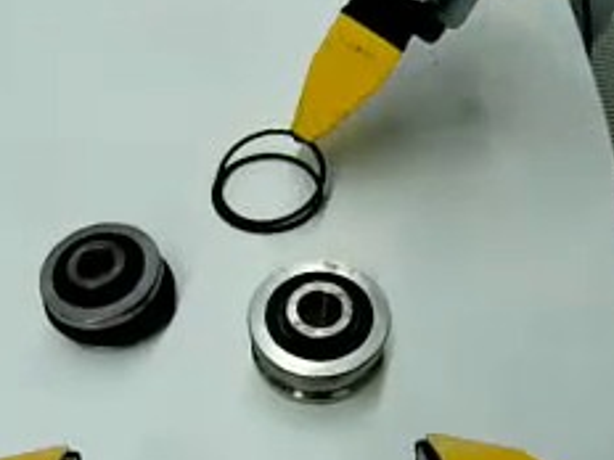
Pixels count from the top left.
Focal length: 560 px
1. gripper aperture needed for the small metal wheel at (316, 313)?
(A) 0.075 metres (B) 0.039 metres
(B)
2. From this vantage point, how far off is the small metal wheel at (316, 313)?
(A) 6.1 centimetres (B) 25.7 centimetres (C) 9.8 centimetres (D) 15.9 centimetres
(D)
